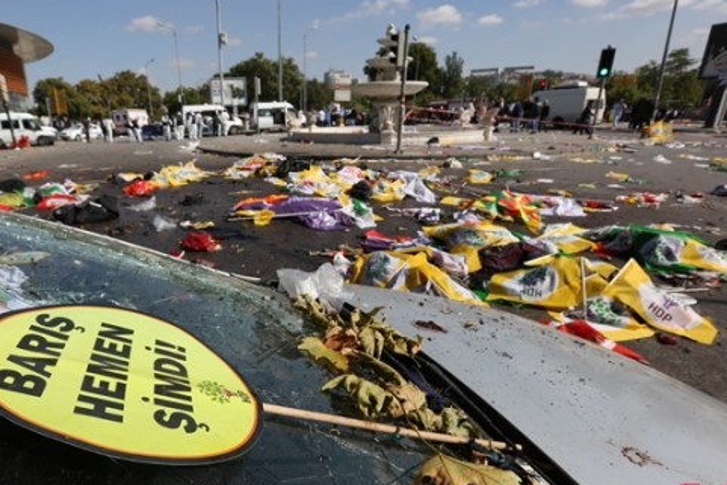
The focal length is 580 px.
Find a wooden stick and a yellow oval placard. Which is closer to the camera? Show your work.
Wooden stick: at (378, 428), depth ≈ 65.3 cm
Yellow oval placard: at (114, 384), depth ≈ 58.9 cm
Compare the depths: 58.9 < 65.3
Closer: yellow oval placard
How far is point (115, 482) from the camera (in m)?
0.493
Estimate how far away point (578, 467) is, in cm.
66.2
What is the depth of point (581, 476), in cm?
64.8
